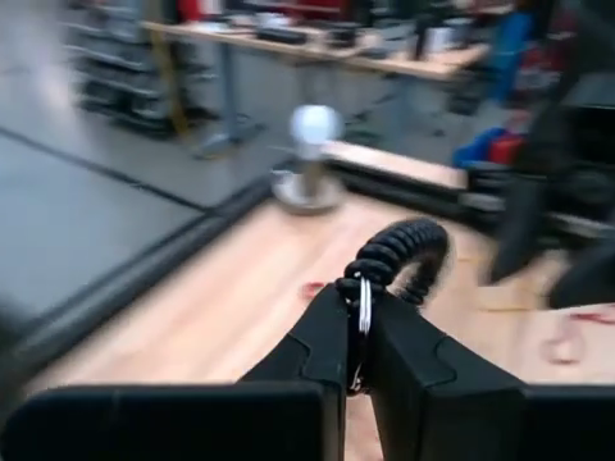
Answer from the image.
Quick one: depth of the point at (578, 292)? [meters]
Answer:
0.205
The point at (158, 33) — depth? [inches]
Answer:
97.2
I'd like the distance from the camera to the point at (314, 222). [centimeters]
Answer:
62.1
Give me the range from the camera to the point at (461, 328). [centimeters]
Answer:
45.0
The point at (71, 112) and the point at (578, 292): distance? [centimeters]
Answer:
380.6
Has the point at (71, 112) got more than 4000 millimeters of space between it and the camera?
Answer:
No
